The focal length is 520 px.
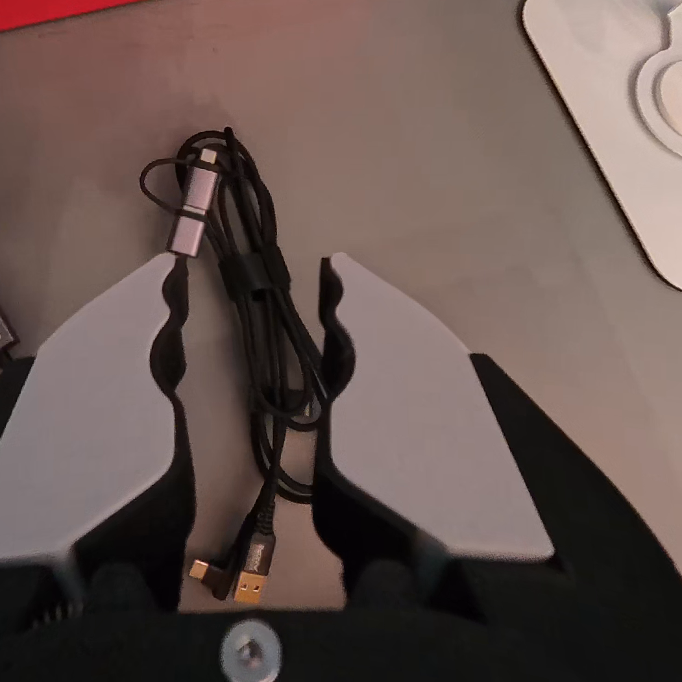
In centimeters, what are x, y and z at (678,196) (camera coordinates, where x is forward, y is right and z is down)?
(35.6, 20.3, -9.3)

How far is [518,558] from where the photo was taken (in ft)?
0.229

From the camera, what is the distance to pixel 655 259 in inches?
13.52

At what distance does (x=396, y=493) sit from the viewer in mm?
74

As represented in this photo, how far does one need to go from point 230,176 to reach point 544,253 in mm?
192

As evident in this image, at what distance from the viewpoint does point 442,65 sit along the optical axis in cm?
33.7

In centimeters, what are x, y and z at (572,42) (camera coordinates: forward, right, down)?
(36.0, 14.8, -20.1)

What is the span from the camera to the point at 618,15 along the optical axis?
1.224ft

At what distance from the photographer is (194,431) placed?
0.865 ft

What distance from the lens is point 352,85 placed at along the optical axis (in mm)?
319

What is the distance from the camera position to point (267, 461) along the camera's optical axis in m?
0.267

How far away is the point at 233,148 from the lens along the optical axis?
268 mm

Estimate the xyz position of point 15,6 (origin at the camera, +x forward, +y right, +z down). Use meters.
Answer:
(0.252, -0.185, -0.190)
